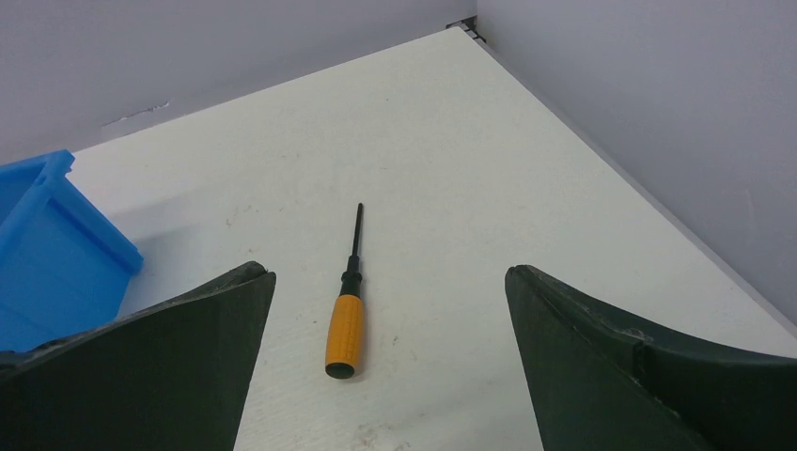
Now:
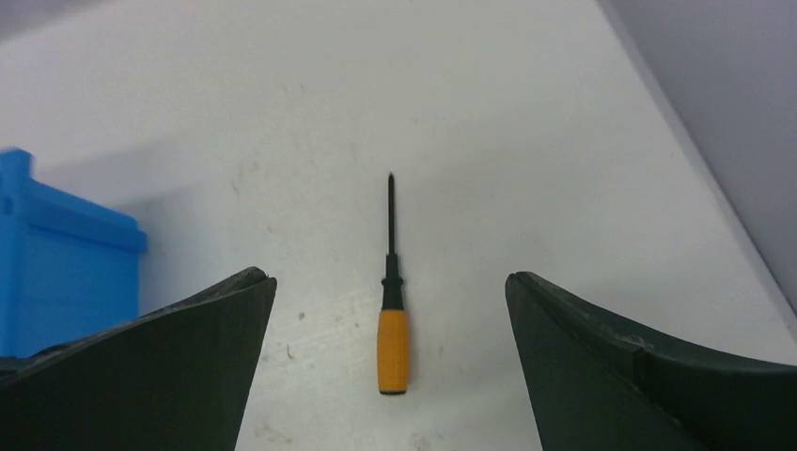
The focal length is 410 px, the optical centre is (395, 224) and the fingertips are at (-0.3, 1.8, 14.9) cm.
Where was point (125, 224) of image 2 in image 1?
[128, 244]
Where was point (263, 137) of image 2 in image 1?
[260, 188]
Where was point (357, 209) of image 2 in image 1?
[329, 230]
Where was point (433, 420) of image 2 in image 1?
[383, 409]
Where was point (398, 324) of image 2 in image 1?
[351, 306]
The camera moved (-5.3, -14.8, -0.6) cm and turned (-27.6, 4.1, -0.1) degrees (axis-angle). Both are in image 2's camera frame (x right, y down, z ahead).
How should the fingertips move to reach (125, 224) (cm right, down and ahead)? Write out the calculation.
Match in image 1: (128, 244)
Lens distortion: small
Corrected for the turn = (128, 244) rotated by (27.6, -4.1, 0.1) degrees = (53, 29)
Shift in y = 29 - 224 = -195 px
Pixels from centre = 29 - 224 = -195 px
Depth = (focal length * move down - pixels from centre * move ahead) / shift = (410 * (-14.8) - (-195) * (-0.6)) / (-195) = (-6068 - 117) / (-195) = -6185 / (-195) = 31.7 cm
Right of the camera ≈ -21.2 cm
Down from the camera ≈ -0.1 cm
From the fingertips = (right, down, depth) - fingertips = (-21.2, -0.1, 31.7) - (-0.3, 1.8, 14.9) = (-20.9, -1.9, 16.8) cm
Between the fingers? no
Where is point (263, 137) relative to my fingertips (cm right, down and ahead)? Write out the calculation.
Match in image 1: (260, 188)
Lens distortion: small
Corrected for the turn = (260, 188) rotated by (27.6, -4.1, 0.1) degrees = (197, -44)
Shift in y = -44 - 137 = -181 px
Pixels from centre = -44 - 224 = -268 px
Depth = (focal length * move down - pixels from centre * move ahead) / shift = (410 * (-14.8) - (-268) * (-0.6)) / (-181) = (-6068 - 160.8) / (-181) = -6228.8 / (-181) = 34.4 cm
Right of the camera = (x - centre x) * depth / focal length = (263 - 395) * 34.4 / 410 = -11.1 cm
Down from the camera = (y - centre y) * depth / focal length = (137 - 224) * 34.4 / 410 = -7.3 cm
From the fingertips = (right, down, depth) - fingertips = (-11.1, -7.3, 34.4) - (-0.3, 1.8, 14.9) = (-10.8, -9.1, 19.5) cm
Between the fingers? no
